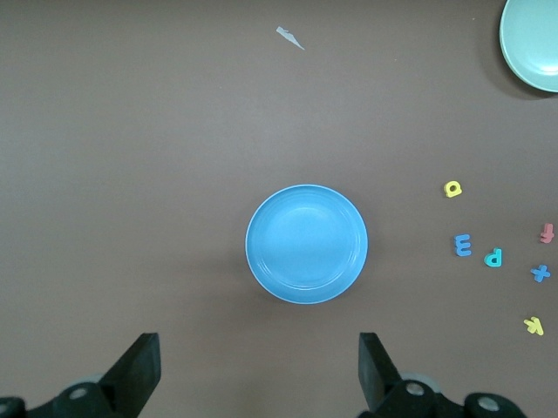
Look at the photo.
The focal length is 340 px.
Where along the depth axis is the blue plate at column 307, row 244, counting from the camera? 22.1 inches
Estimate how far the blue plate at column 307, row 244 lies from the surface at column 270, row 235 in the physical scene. 2.5 inches
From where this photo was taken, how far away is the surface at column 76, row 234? 22.3 inches
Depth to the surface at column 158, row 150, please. 21.7 inches
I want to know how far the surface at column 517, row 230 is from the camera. 22.3 inches
